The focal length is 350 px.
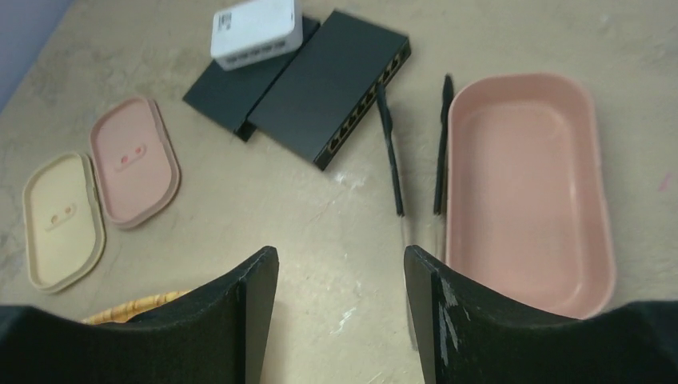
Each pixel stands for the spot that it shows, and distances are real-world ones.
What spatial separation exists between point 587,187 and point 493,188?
65mm

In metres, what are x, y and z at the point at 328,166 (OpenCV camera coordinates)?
(-0.017, -0.030, 0.348)

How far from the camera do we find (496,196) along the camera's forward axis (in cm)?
28.6

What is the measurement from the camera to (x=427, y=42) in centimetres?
36.3

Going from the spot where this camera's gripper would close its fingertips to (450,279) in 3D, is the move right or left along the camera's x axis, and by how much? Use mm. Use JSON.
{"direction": "right", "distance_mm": 32}

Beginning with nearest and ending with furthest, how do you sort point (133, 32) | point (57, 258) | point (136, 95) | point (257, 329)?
1. point (257, 329)
2. point (57, 258)
3. point (136, 95)
4. point (133, 32)

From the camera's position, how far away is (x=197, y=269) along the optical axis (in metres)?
0.355

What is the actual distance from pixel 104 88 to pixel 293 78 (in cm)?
33.3

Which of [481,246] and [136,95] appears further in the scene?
[136,95]

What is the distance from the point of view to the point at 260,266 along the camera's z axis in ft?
0.372

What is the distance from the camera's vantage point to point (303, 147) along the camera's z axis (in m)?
0.334

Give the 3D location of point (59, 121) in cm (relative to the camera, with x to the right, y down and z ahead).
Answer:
(-42.7, -11.3, 51.2)

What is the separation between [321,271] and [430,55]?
24.3 cm

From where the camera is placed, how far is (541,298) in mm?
253

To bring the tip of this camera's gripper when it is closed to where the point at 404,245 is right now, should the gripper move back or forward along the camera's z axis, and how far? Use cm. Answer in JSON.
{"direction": "forward", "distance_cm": 15.3}

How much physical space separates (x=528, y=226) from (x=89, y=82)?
0.620m

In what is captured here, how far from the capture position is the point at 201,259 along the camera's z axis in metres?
0.357

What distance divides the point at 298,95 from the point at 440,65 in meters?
0.147

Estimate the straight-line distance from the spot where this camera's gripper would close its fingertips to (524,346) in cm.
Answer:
10.2

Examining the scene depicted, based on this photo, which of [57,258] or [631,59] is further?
[57,258]

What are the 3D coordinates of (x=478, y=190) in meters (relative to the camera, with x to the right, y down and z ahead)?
(0.112, -0.005, 0.292)

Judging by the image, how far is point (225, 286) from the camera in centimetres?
9.4

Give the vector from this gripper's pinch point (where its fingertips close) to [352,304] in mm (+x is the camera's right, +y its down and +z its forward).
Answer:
(8, 66, 149)

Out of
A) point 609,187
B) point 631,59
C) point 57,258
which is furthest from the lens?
point 57,258

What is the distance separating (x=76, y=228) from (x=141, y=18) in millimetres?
340

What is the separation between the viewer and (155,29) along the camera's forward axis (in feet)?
1.695

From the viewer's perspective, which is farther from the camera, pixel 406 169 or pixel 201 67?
pixel 201 67
